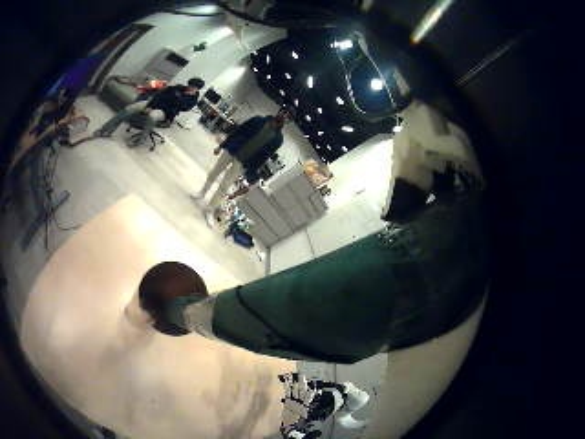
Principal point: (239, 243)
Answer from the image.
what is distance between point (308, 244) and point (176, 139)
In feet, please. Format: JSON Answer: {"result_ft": 9.8}
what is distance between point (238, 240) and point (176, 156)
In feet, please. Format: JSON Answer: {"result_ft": 5.6}
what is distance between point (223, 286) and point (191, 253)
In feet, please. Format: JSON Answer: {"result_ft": 0.6}
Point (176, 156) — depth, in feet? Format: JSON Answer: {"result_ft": 6.1}
